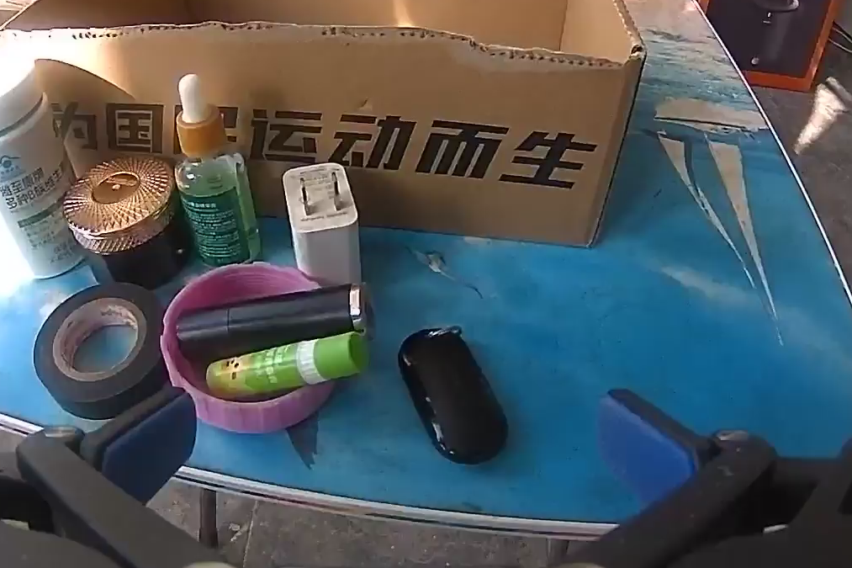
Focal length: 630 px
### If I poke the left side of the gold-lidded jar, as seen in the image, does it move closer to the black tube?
yes

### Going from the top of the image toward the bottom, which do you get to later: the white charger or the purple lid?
the purple lid

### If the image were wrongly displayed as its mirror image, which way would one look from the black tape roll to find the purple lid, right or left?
left

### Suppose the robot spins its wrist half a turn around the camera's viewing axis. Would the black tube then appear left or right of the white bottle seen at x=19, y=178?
left

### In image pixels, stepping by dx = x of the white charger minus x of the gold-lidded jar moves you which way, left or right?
right

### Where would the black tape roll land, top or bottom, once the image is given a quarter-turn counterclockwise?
bottom

